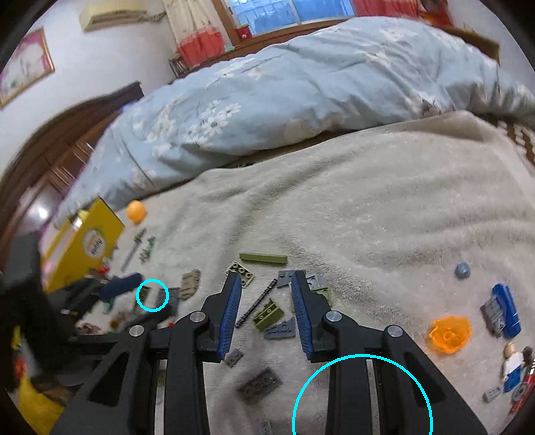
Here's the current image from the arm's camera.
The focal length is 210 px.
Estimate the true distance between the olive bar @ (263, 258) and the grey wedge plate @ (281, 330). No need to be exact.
roughly 3 in

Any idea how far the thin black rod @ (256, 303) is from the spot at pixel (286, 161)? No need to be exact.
roughly 8 in

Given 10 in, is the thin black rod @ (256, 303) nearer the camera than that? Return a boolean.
true

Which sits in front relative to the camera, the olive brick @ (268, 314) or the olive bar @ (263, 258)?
the olive brick

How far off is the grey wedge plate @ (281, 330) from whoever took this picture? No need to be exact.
roughly 5 in

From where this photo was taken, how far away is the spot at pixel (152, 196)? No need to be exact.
roughly 15 in

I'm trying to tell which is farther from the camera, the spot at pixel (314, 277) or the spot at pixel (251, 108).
the spot at pixel (251, 108)

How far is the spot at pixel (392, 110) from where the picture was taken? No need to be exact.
roughly 9 in

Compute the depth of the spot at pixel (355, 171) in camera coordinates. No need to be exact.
roughly 8 in

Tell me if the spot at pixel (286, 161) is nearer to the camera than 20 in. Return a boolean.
true

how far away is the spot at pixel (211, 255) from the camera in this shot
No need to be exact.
roughly 8 in

